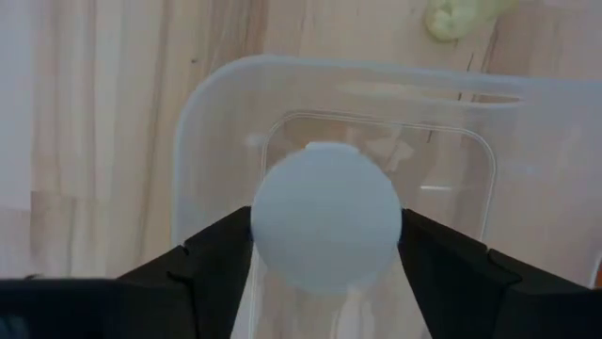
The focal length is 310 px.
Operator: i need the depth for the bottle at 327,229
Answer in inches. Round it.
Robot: 4
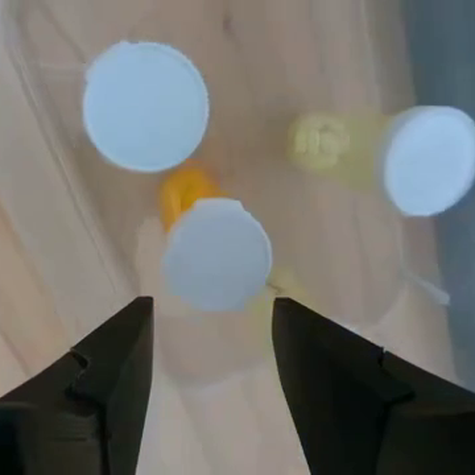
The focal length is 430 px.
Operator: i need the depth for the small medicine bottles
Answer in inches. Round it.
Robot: 4
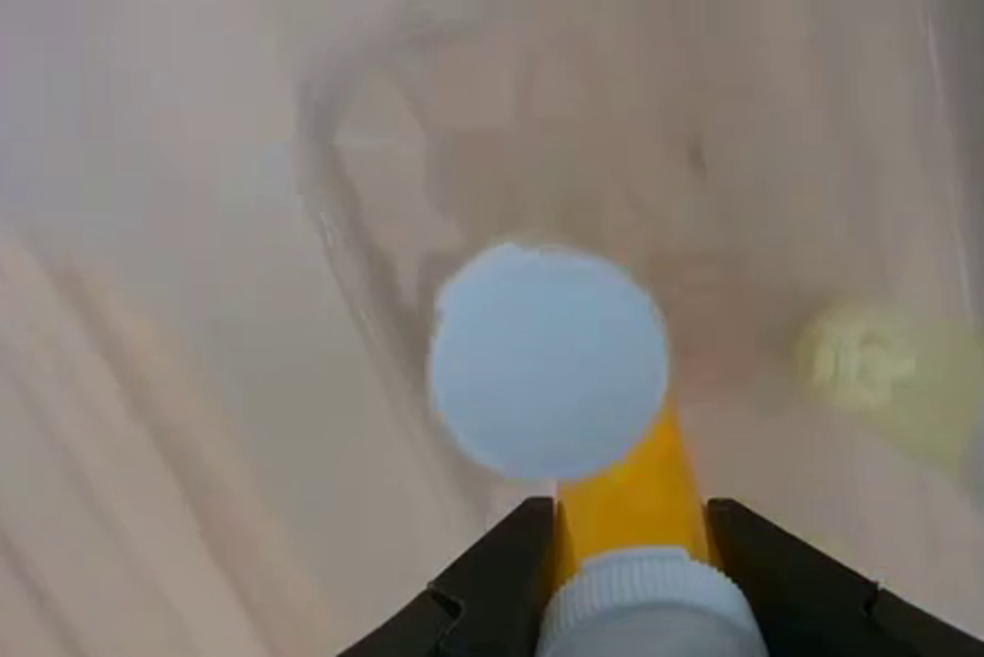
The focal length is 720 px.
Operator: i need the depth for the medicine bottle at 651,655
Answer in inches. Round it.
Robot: 3
